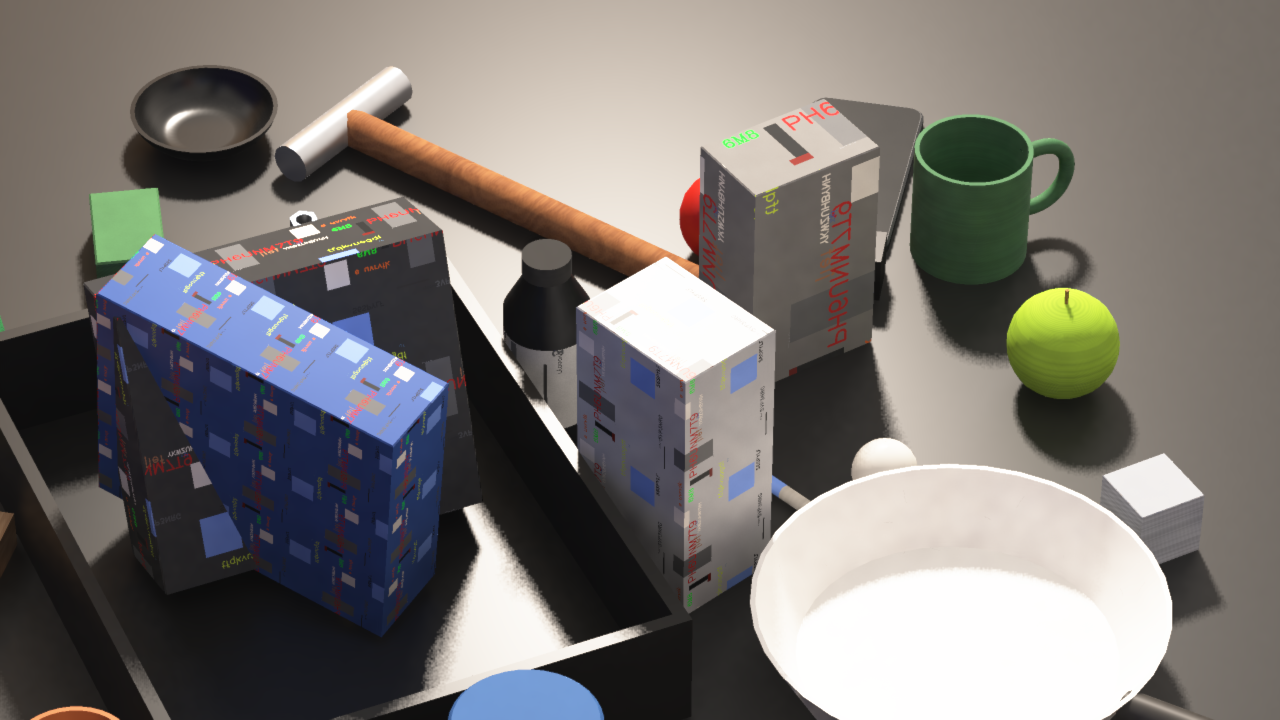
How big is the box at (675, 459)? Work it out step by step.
Actual span ≈ 19.2 cm
Opposite edges: (675, 263), (675, 593)
Apparent span = 593 − 263 = 330 px
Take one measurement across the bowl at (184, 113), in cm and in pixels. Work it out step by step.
Actual span ≈ 9.6 cm
Opposite edges: (130, 113), (276, 113)
Apparent span = 276 − 130 = 146 px
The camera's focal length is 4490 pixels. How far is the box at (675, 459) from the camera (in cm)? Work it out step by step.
Distance = focal length × actual span / apparent span = 4490 × 19.2 / 330 = 261.2 cm
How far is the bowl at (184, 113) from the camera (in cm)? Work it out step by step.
Distance = focal length × actual span / apparent span = 4490 × 9.6 / 146 = 295.2 cm
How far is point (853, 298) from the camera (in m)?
2.769
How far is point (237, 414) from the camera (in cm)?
251.9
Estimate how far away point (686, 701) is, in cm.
253.4
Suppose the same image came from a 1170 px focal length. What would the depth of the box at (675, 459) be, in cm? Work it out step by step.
Distance = focal length × actual span / apparent span = 1170 × 19.2 / 330 = 68.1 cm
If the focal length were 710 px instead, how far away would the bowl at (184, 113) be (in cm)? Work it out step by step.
Distance = focal length × actual span / apparent span = 710 × 9.6 / 146 = 46.7 cm
